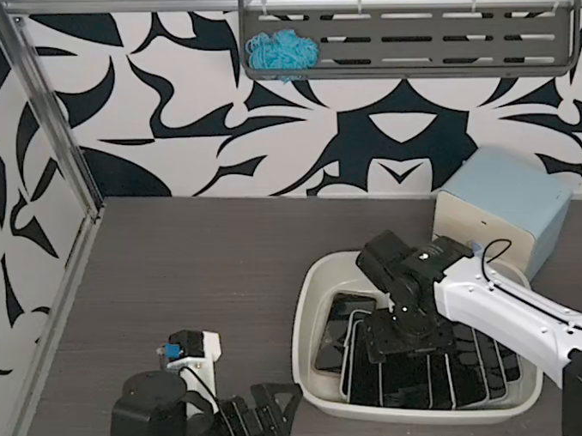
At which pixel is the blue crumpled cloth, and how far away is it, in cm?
(284, 54), 92.2 cm
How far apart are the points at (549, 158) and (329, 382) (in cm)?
59.3
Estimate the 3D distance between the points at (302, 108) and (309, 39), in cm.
19.8
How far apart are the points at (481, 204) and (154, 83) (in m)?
0.57
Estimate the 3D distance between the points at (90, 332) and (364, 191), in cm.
54.7
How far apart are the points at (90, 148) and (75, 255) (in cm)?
20.0
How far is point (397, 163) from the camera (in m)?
1.21
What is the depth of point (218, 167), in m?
1.21
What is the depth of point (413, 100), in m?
1.10
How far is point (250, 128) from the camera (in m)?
1.14
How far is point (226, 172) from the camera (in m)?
1.22
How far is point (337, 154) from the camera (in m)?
1.17
